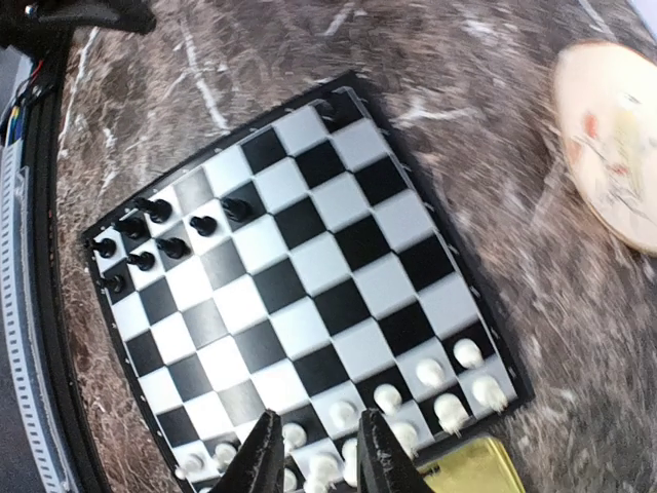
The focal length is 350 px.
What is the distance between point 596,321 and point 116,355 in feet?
1.323

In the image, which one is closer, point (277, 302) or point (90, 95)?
point (277, 302)

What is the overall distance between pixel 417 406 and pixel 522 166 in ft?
0.632

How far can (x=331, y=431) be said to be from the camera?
8.56 inches

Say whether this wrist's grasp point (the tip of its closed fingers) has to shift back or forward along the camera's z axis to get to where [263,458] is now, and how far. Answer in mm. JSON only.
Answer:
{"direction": "back", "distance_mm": 25}

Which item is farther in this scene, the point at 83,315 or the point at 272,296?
the point at 83,315

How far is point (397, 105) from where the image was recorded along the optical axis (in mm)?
259

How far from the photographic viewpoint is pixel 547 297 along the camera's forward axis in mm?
221

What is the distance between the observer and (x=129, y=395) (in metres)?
0.262

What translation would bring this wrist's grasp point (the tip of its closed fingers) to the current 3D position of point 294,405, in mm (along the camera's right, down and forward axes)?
(-17, 56, 130)

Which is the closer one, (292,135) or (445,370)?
(445,370)

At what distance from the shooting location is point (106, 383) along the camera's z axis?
0.267 meters

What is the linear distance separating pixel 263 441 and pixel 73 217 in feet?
1.098

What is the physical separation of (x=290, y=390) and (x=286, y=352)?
2.7cm

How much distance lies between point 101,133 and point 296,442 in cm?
34.2

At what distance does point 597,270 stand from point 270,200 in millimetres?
260

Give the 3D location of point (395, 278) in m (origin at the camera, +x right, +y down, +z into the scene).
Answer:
(0.050, 0.021, 0.226)

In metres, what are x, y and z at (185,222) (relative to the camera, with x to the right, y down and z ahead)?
(-0.102, -0.019, 0.255)

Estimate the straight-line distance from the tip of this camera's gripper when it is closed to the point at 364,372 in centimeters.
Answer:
13.3

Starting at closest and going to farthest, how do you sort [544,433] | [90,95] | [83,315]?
[544,433] < [83,315] < [90,95]

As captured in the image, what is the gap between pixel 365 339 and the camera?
0.223 m

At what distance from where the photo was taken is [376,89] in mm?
264

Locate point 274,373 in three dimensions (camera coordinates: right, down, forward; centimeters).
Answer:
(-3.0, 8.6, 22.9)

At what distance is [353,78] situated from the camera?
251 mm

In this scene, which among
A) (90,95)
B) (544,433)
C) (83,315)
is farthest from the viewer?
(90,95)

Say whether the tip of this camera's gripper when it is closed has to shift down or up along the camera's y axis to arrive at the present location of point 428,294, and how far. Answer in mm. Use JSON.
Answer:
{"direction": "up", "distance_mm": 21}

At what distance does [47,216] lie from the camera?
0.306m
